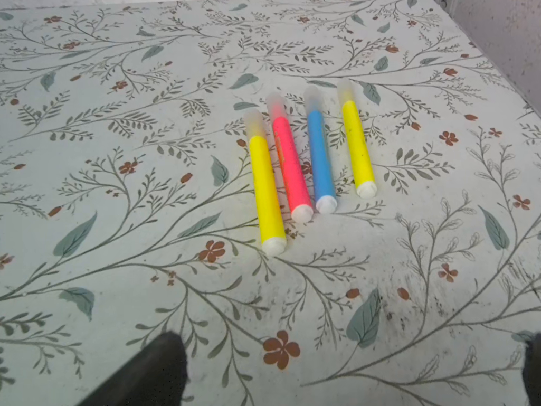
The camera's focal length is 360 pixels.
How far is the spot at [369, 248] located from the spot at [459, 150], in inches?

Roughly 4.8 in.

Tell me the distance from the viewpoint to the spot at [415, 233]. Give it in inches.

Roughly 9.2 in.

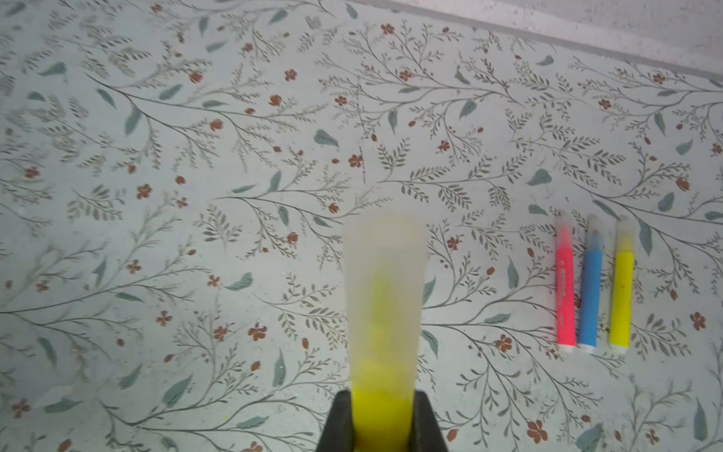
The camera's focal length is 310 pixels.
How far is the spot at [332, 237] located from the spot at [255, 44], in inches?

Roughly 10.7 in.

Tell me the distance from the viewpoint to the spot at [255, 44]. Give it in inches.

Roughly 16.6 in.

